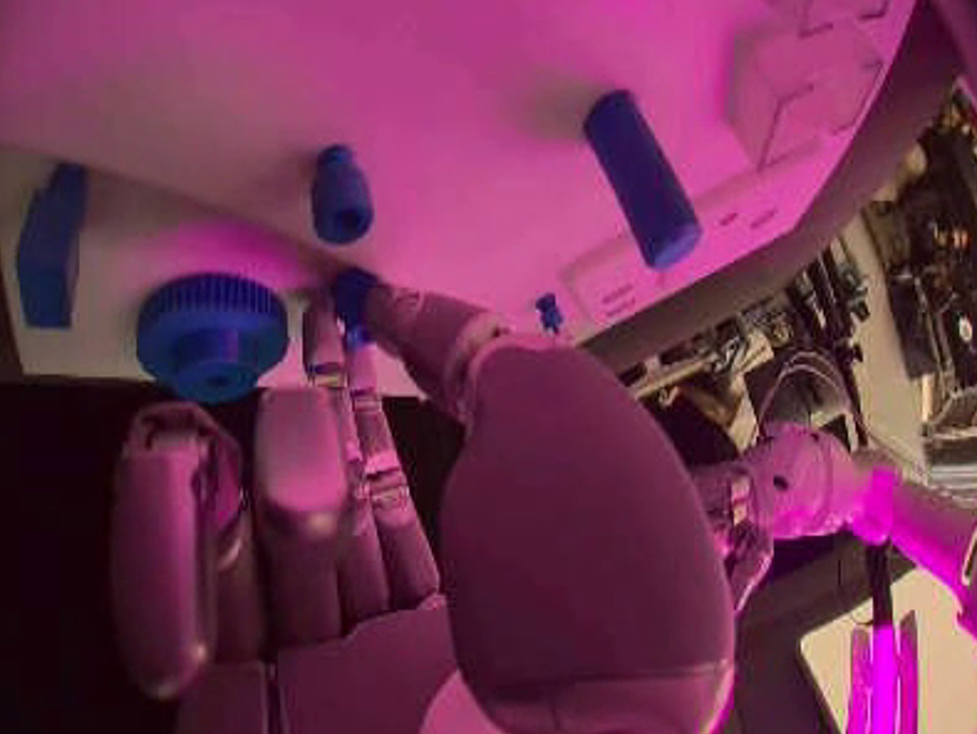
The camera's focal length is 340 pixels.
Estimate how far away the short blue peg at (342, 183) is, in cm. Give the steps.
True span ≈ 1.8 cm
Edge pixels: (342, 147), (342, 244)
Span in the image = 244 − 147 = 97 px
Distance = focal length × true span ÷ span in the image = 340 × 1.8 ÷ 97 = 6.3 cm
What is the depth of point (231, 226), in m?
0.08
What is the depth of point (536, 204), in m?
0.11
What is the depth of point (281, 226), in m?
0.08
